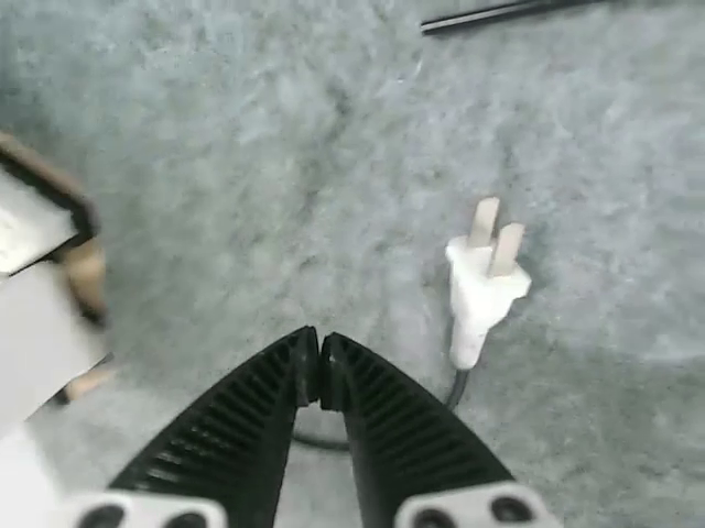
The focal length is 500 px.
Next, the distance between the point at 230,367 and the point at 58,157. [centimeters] 10.0 centimeters
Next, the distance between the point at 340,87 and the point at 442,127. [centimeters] 3.0 centimeters
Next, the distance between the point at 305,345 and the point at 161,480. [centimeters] 4.5 centimeters
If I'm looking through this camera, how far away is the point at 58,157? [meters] 0.177 meters
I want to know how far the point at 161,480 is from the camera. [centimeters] 8.0 centimeters
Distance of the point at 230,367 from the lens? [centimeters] 20.1 centimeters
